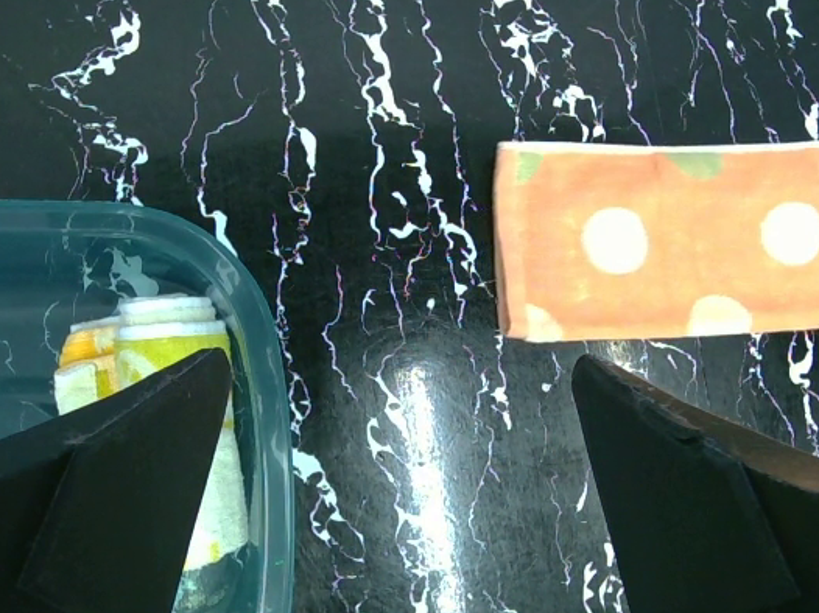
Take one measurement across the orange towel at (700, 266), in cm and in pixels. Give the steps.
Real size: about 12.8 cm
Edge pixels: (699, 149), (701, 336)
Size in pixels = sqrt((701 - 699)^2 + (336 - 149)^2) = 187 px
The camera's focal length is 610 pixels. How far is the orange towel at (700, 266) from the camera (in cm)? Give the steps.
Distance = focal length * real size / size in pixels = 610 * 12.8 / 187 = 41.8 cm
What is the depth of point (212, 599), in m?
0.33
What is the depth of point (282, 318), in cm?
35.7
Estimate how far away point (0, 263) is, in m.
0.33
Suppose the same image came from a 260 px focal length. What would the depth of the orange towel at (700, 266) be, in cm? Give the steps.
Distance = focal length * real size / size in pixels = 260 * 12.8 / 187 = 17.8 cm
